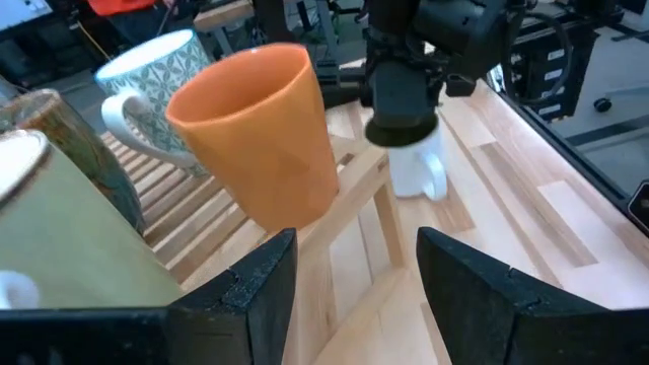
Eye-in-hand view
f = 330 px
> Determine the axial distance between the fingertips and the orange mug at pixel (246, 118).
0.064 meters
> Looking at the image, how far left or right of the fingertips is the orange mug at pixel (246, 118)?
Left: 0.049 meters
> from the fingertips, is the handle at pixel (436, 188) under 0.2 meters away
Nope
